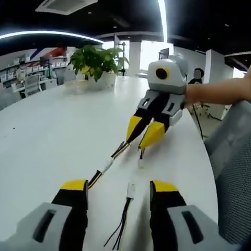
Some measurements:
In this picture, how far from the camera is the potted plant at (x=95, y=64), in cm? 56.3 centimeters.
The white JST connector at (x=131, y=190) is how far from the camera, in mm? 138 millimeters.
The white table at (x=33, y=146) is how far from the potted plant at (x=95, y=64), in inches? 22.0 inches.
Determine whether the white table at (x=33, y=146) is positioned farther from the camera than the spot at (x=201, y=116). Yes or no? No.
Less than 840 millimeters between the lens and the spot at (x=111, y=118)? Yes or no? Yes.
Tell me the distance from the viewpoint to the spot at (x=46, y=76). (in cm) 325.3 centimeters.
